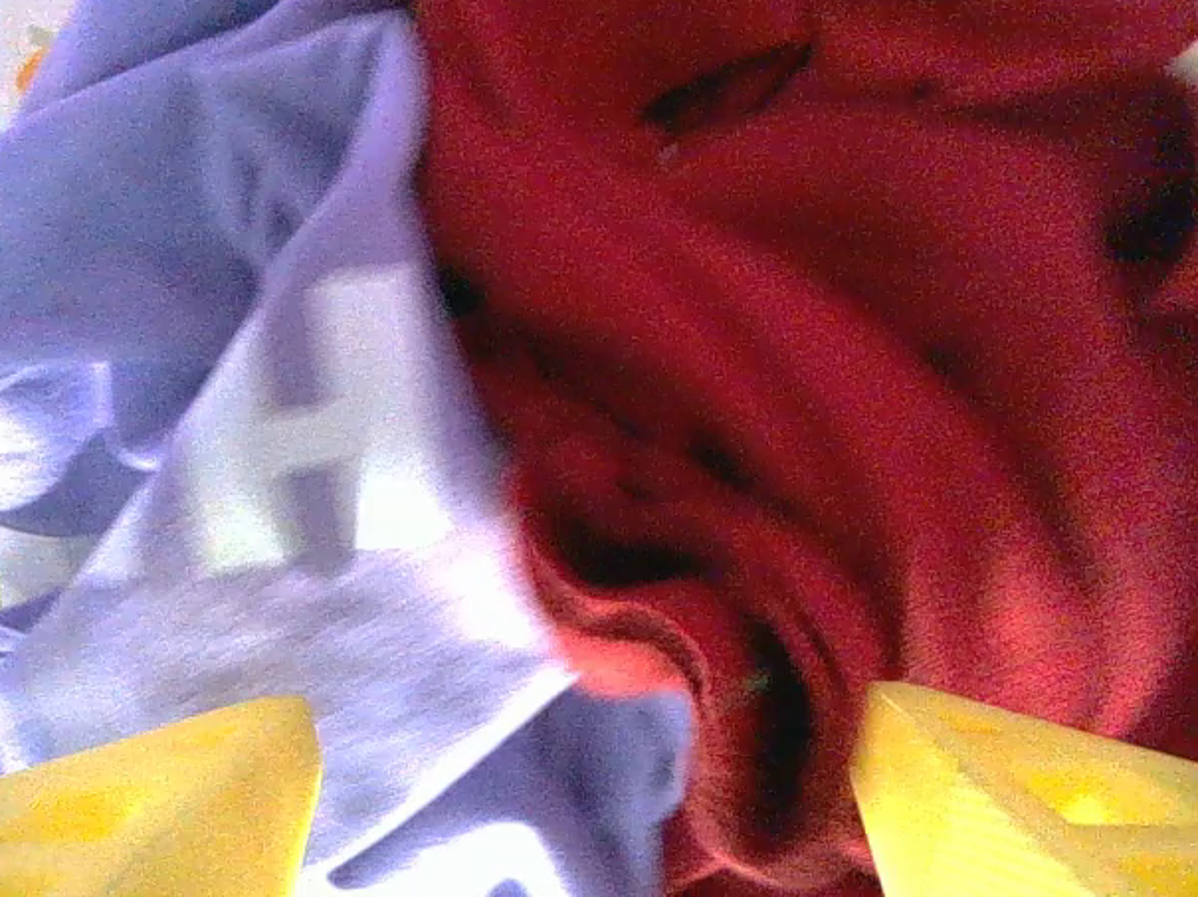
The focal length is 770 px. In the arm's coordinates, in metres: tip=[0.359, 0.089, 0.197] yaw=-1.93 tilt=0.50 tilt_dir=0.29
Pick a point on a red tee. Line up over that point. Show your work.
Red tee: at (822, 343)
Going straight down, the gripper lands at: (642, 647)
Offset right in the image ~ 0.027 m
Offset up in the image ~ 0.047 m
Image right, in the arm's axes = (cos(yaw), sin(yaw)) = (cos(-1.93), sin(-1.93)) = (-0.352, -0.936)
Image up, in the arm's axes = (-sin(yaw), cos(yaw)) = (0.936, -0.352)
Move = offset right * image right + offset up * image up = 0.027 * (-0.352, -0.936) + 0.047 * (0.936, -0.352) = (0.034, -0.042) m
New position = tip + move = (0.359, 0.089) + (0.034, -0.042) = (0.393, 0.047) m
Distance to move = sqrt(0.034**2 + (-0.042)**2) = 0.054 m
Lined up to begin with (within 0.02 m)? 0.054 >= 0.02, so no
